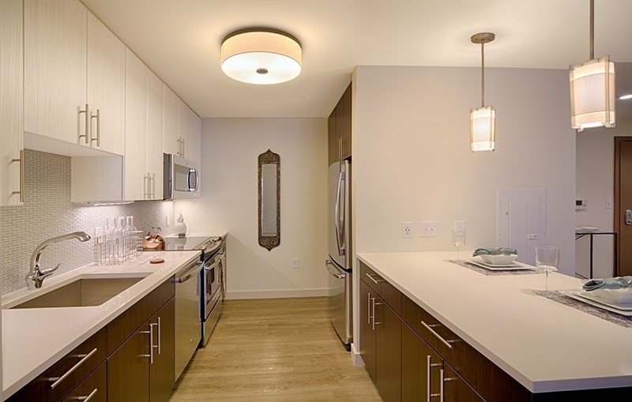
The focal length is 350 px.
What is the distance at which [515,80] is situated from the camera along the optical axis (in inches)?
108

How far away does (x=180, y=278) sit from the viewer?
240cm

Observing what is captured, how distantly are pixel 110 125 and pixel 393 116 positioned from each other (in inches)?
74.5

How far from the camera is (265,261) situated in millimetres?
4547

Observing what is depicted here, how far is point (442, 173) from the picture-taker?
8.91ft

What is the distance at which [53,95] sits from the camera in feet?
4.99

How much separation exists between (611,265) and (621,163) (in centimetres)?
133

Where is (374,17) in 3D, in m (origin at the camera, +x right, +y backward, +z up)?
(0.32, -1.95, 1.01)

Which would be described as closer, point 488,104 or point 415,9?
point 415,9

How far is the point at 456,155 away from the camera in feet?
8.93

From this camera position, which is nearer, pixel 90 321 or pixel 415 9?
pixel 90 321

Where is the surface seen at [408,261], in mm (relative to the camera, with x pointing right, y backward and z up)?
(606, -2338, -401)

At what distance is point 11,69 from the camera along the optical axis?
127 cm

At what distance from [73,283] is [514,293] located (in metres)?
2.24

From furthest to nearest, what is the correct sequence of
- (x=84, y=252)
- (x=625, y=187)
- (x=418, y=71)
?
1. (x=625, y=187)
2. (x=418, y=71)
3. (x=84, y=252)

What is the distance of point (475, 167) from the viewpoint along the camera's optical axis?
8.96ft

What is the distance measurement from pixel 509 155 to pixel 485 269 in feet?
3.75

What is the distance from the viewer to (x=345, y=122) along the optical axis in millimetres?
3203

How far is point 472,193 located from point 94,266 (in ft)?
8.86

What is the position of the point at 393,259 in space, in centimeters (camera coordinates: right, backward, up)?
(53, -244, -40)

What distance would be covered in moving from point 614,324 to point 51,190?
263 cm

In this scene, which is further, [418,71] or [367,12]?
[418,71]

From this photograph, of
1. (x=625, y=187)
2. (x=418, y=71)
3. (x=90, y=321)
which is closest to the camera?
(x=90, y=321)
